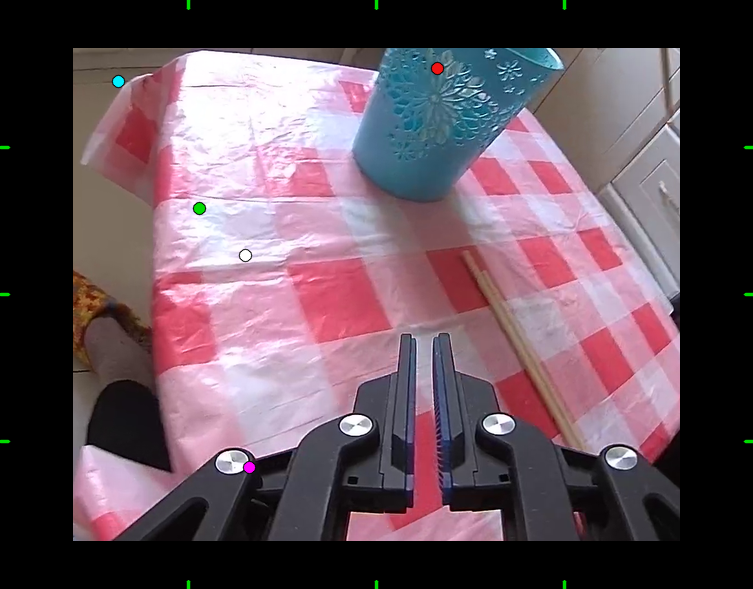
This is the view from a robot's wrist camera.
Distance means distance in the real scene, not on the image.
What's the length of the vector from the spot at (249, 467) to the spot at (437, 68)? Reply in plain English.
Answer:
The distance from the spot at (249, 467) to the spot at (437, 68) is 0.243 meters.
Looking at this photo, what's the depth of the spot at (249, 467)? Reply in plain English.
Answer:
Along the camera's viewing axis, the spot at (249, 467) is 0.070 meters out.
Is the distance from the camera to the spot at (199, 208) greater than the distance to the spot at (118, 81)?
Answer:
No
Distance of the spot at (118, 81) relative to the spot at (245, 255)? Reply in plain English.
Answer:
distance from the spot at (245, 255) to the spot at (118, 81) is roughly 0.998 meters
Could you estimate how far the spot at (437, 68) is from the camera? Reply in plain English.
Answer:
The spot at (437, 68) has a depth from the camera of 0.224 meters.
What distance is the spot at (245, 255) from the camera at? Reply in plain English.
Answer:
Along the camera's viewing axis, the spot at (245, 255) is 0.239 meters out.
